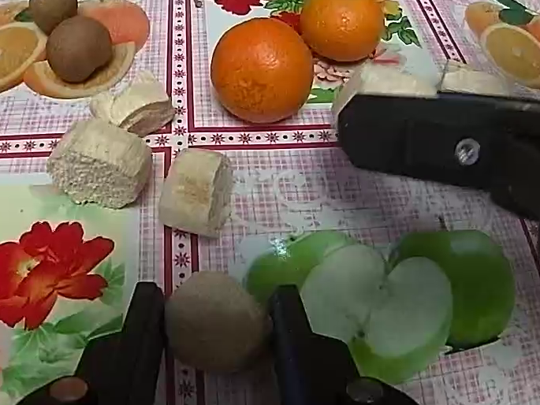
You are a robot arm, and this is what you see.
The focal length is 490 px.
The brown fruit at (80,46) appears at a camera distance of 6.6 inches.
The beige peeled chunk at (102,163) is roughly 1.1 inches across.
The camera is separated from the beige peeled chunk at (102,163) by 5.0 inches.
